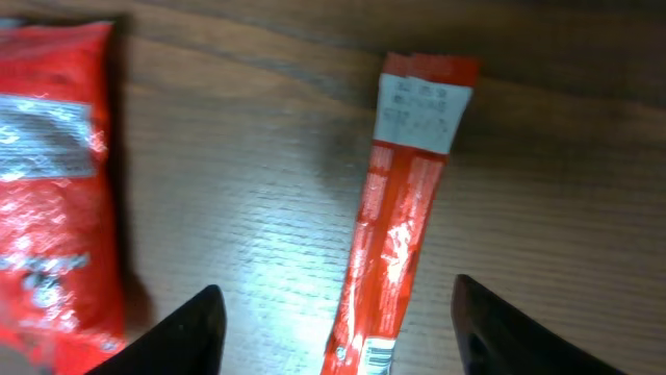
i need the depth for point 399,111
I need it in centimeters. approximately 12.2 cm
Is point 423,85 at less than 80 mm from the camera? no
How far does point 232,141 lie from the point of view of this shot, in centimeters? approximately 14.6 cm
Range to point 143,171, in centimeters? approximately 15.5 cm
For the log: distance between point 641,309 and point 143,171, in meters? approximately 0.222 m
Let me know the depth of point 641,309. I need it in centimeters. approximately 13.8 cm
